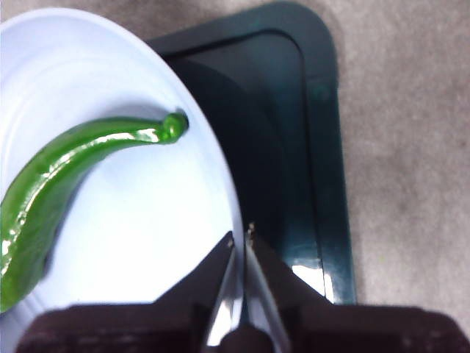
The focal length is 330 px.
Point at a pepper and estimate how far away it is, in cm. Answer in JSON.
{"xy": [34, 202], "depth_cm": 16.8}
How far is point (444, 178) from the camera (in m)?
0.13
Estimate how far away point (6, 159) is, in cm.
19.1
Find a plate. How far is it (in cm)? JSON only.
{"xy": [152, 209], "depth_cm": 16.9}
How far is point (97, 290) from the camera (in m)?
0.19
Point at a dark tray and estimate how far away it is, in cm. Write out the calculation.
Location: (257, 68)
Edge pixels: (228, 17), (350, 251)
Apparent span = √((350 − 228)² + (251 − 17)²) = 264 px
Real span ≈ 11.6 cm
Distance = focal length × real span ÷ apparent span = 330 × 11.6 ÷ 264 = 14.5 cm
